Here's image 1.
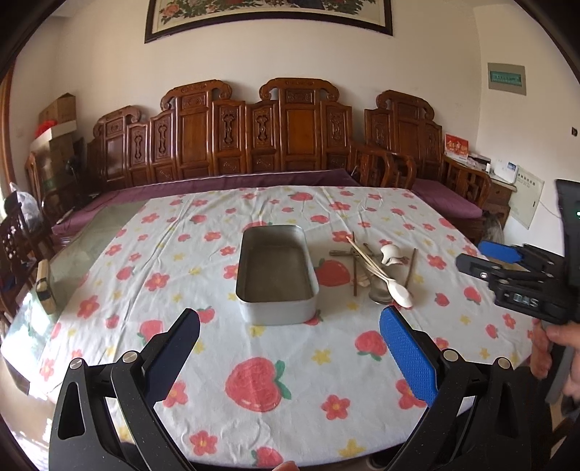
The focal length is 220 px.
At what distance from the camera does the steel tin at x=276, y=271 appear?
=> 0.427 metres
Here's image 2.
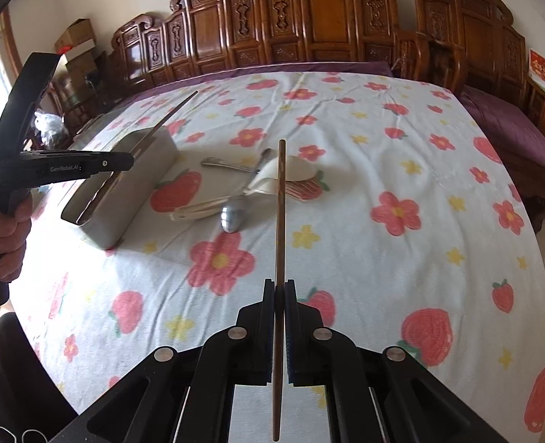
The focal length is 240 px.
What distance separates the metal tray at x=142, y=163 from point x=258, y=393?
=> 0.303 metres
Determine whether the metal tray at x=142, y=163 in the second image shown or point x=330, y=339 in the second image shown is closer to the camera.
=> Point x=330, y=339 in the second image shown
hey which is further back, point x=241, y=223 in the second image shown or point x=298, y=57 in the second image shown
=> Point x=298, y=57 in the second image shown
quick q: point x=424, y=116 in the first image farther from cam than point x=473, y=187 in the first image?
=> Yes
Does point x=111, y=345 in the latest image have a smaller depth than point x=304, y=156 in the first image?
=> Yes
